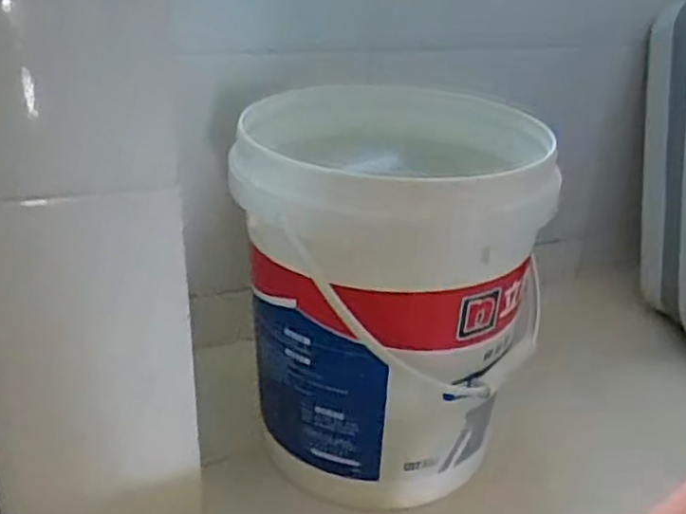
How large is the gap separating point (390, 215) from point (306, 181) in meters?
0.069

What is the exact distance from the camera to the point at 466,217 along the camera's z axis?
55.3 cm

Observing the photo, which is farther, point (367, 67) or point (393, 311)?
point (367, 67)

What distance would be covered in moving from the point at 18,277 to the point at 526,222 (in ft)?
1.267

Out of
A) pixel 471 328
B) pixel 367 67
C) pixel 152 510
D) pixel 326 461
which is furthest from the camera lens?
pixel 367 67

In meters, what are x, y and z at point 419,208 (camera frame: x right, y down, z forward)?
(0.058, -0.037, 0.544)

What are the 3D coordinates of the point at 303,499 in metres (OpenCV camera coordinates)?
(-0.040, 0.246, 0.732)

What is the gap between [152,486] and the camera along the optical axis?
1.804ft

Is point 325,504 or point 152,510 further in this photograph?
point 325,504

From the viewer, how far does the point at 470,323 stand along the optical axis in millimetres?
635

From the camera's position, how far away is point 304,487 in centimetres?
72.9

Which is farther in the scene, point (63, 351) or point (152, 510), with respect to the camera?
point (152, 510)

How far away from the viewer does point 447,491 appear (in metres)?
0.718

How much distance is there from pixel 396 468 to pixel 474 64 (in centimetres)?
52.5

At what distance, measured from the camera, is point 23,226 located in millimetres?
436

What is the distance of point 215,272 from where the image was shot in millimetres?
939

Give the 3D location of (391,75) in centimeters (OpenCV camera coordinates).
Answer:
(6.3, -23.4, 93.5)

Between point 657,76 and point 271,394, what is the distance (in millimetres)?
725

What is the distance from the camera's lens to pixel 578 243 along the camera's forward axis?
116.7 cm

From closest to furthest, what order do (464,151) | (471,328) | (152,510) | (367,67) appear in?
(152,510) → (471,328) → (464,151) → (367,67)

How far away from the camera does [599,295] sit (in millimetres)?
1177

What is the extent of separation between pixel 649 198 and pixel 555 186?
1.809ft

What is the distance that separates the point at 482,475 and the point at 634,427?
0.359 metres
